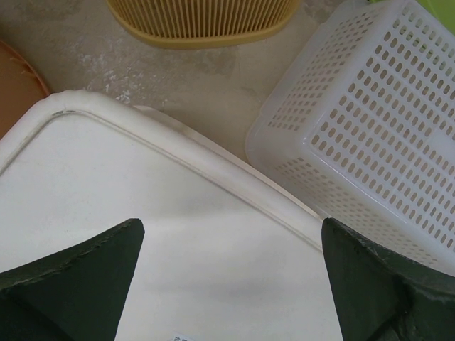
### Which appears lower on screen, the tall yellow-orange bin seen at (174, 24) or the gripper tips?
the gripper tips

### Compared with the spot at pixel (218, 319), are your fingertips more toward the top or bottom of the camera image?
top

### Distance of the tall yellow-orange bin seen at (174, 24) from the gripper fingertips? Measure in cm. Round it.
approximately 26 cm

